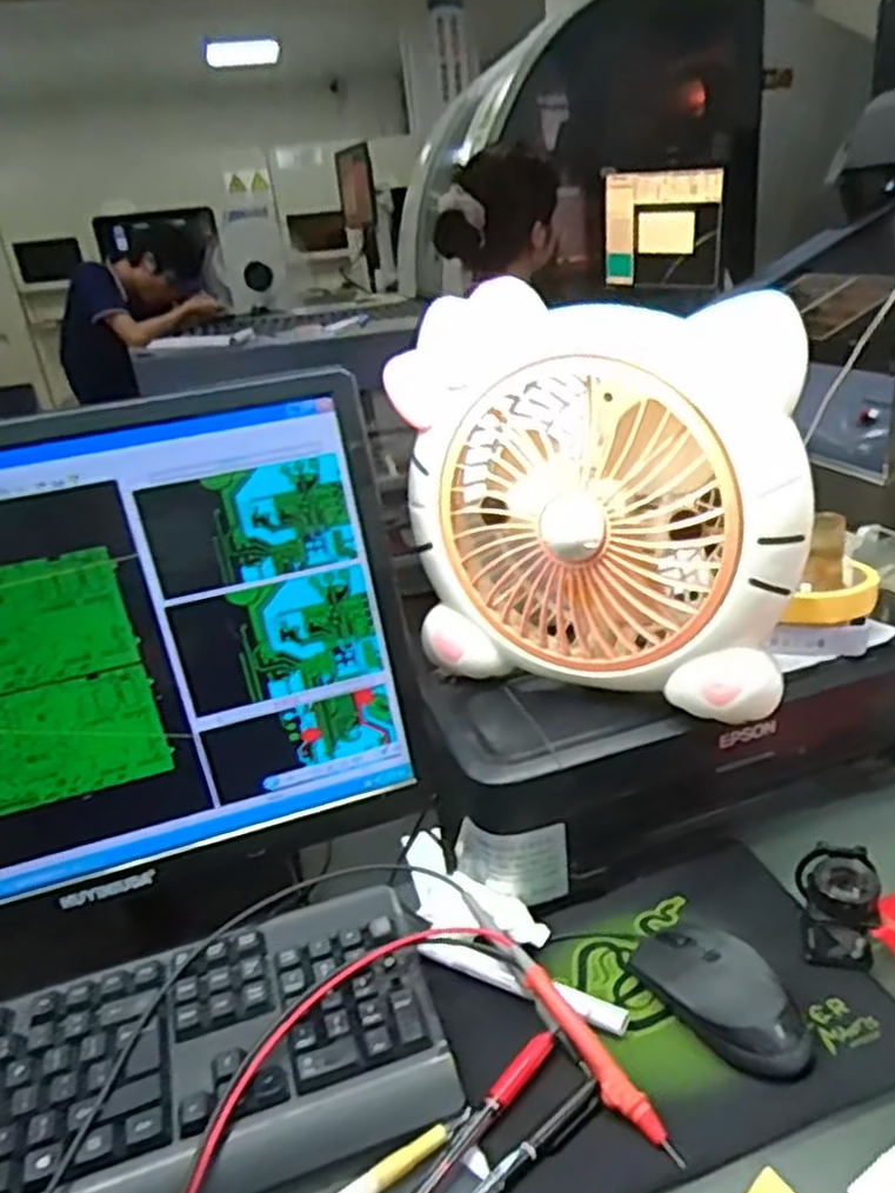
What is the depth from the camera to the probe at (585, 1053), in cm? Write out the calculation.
Edge pixels: (489, 932), (679, 1167)
Actual span across the line of sight ~ 16.8 cm
Span in pixels = sqrt((679 - 489)**2 + (1167 - 932)**2) = 302 px
Focal length ~ 860 px
Depth = focal length * actual span / span in pixels = 860 * 16.8 / 302 = 47.8 cm
